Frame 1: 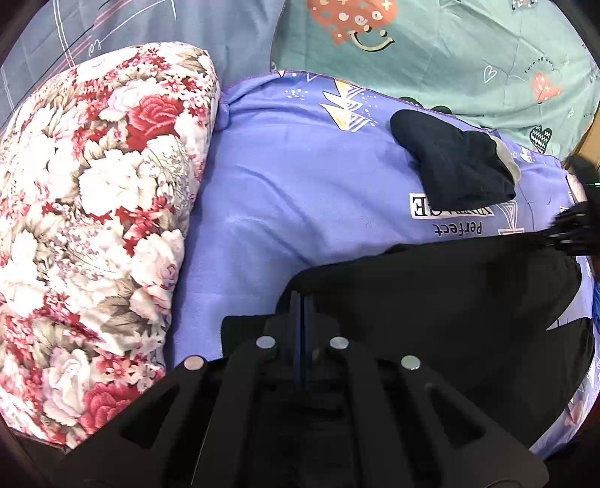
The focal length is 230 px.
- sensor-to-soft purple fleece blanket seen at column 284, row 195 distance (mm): 276
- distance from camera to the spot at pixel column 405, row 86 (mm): 371
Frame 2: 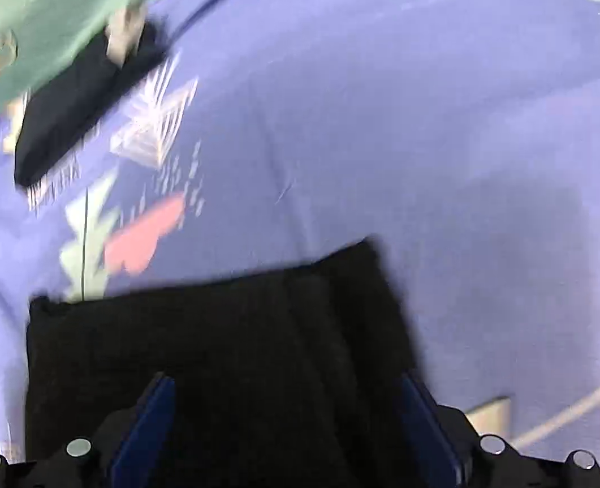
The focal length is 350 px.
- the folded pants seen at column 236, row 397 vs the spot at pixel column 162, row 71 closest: folded pants seen at column 236, row 397
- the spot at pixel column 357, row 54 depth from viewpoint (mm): 229
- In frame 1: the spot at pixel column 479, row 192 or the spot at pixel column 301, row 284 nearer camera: spot at pixel column 301, row 284
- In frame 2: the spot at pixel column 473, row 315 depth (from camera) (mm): 140
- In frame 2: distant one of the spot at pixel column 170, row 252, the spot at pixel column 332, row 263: spot at pixel column 170, row 252
